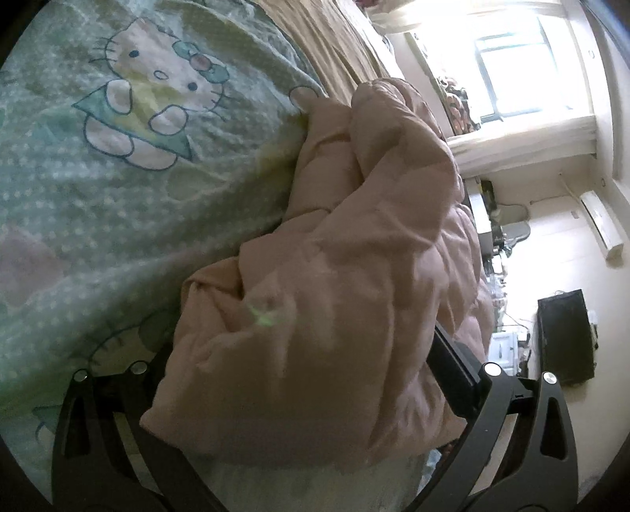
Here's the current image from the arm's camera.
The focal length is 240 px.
Q1. Let me know the depth of the tan blanket at (323,51). Roughly is fine. Answer in a sentence.
A1. I'd say 25 cm.

Q2. From this vantage point, how far off is the spot at (175,228)? Roughly is fine. Tell me briefly.
A2. 10 cm from the camera.

Q3. Checking: how far is the puffy pink quilted garment at (354,244) from my camera right now? Roughly is fine. Answer in a sentence.
A3. It's 8 cm away.

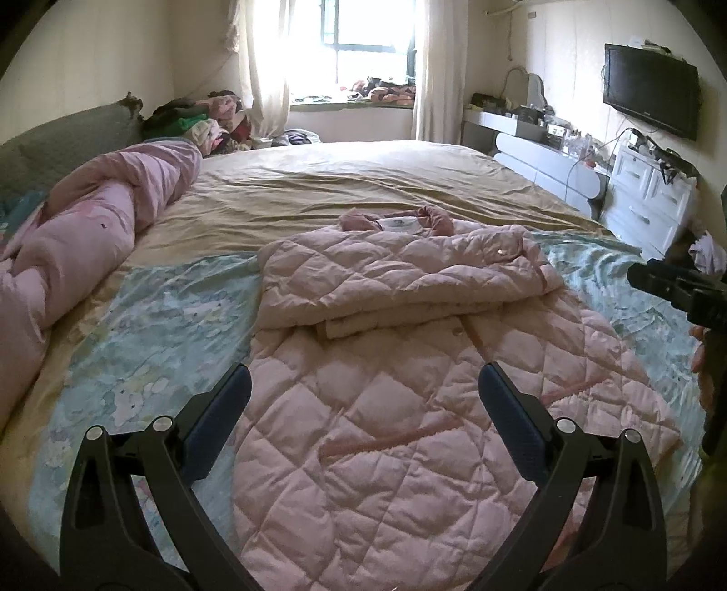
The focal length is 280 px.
Q4. Let me know the depth of the wrinkled tan sheet at (363,182). Roughly is fine. Answer in a sentence.
A4. I'd say 87 cm.

Q5. From this vantage point, how far off is the spot at (368,84)? Roughly is fine. Tell me briefly.
A5. 232 cm from the camera.

Q6. Checking: how far is the spot at (203,77) from my camera right now? Roughly is fine. Answer in a sentence.
A6. It's 176 cm away.

